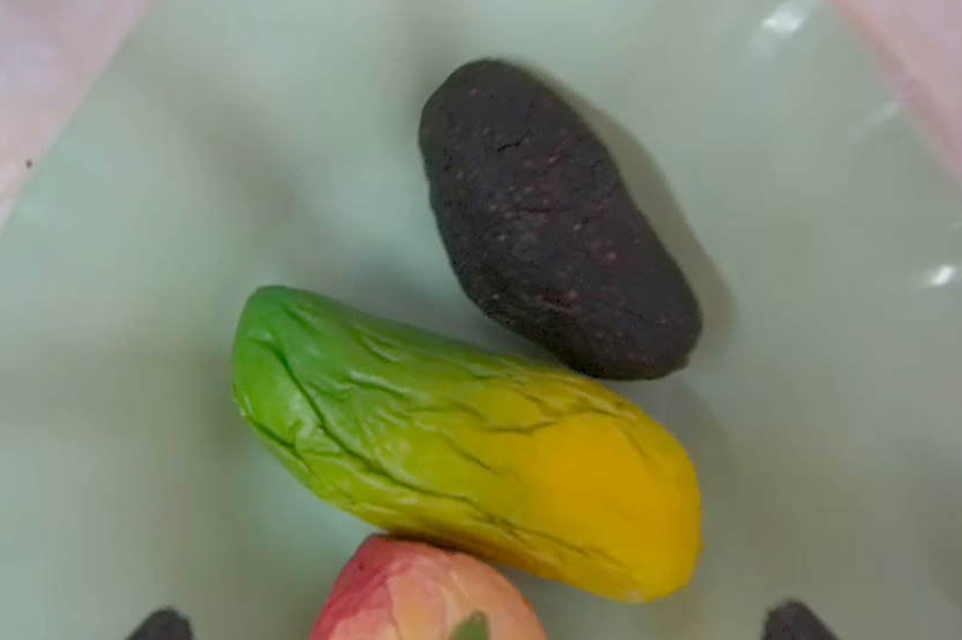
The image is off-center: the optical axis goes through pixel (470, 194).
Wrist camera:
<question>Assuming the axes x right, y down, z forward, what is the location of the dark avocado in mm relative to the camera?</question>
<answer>(21, 11, 189)</answer>
